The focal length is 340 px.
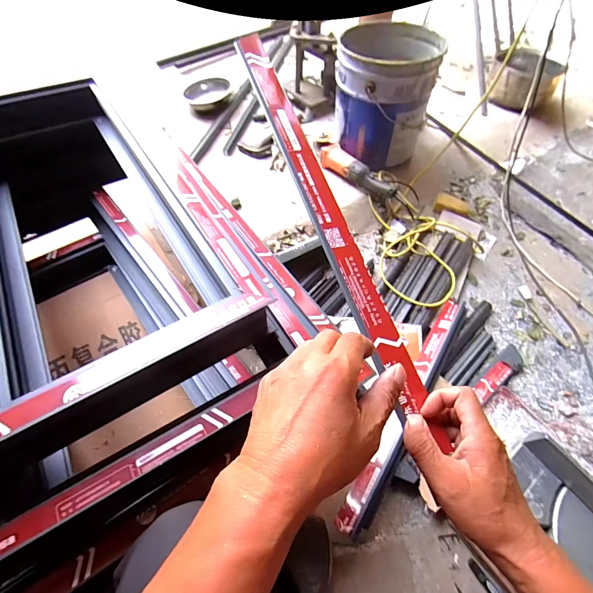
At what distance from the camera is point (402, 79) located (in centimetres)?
85.8

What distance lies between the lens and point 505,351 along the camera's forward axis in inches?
34.21

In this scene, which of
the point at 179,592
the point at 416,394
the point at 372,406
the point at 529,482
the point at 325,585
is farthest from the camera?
the point at 529,482

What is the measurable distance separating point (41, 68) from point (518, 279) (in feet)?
6.643

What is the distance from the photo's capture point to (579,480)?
23.82 inches

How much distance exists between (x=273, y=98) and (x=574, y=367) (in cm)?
96.4

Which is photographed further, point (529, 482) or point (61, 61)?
point (61, 61)

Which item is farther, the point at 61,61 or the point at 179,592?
the point at 61,61

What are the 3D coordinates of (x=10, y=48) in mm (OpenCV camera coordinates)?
(-1279, -1110, 1512)

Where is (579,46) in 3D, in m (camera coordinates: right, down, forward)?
(1.596, -1.414, 1.912)

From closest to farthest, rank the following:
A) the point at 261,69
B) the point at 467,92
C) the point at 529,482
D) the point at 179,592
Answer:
the point at 179,592, the point at 261,69, the point at 529,482, the point at 467,92

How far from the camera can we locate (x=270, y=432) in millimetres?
233

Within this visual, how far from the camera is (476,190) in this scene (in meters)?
1.170

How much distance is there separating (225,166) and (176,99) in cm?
46.7

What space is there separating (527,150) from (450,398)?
1360 millimetres

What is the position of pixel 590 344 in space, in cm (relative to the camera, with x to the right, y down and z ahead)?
(79.0, 12.8, 90.9)

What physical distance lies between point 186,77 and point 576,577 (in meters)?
1.724

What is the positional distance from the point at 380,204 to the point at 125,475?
0.927 metres

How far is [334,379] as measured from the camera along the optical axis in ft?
0.785

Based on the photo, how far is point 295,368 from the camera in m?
0.259

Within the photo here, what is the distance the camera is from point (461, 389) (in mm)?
325

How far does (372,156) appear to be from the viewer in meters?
1.059

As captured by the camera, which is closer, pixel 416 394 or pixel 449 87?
pixel 416 394
